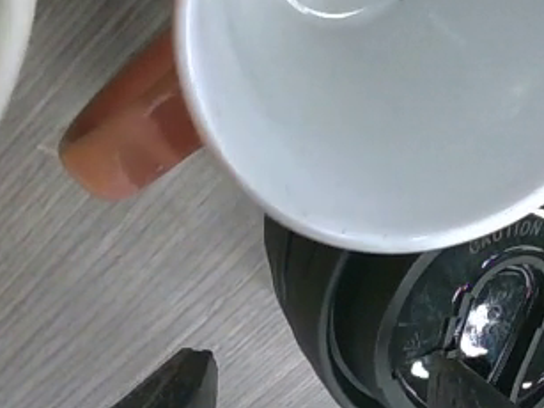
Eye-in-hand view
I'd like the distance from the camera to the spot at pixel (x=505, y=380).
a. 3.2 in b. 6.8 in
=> b
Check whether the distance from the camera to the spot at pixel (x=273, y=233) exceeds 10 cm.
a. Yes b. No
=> a
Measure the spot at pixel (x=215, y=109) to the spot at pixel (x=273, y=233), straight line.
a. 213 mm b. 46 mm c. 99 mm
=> c
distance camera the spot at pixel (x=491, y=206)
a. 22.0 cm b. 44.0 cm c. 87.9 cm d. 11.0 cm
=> d
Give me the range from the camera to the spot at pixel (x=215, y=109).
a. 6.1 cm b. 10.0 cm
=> b
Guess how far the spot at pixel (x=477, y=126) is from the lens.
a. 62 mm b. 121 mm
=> b
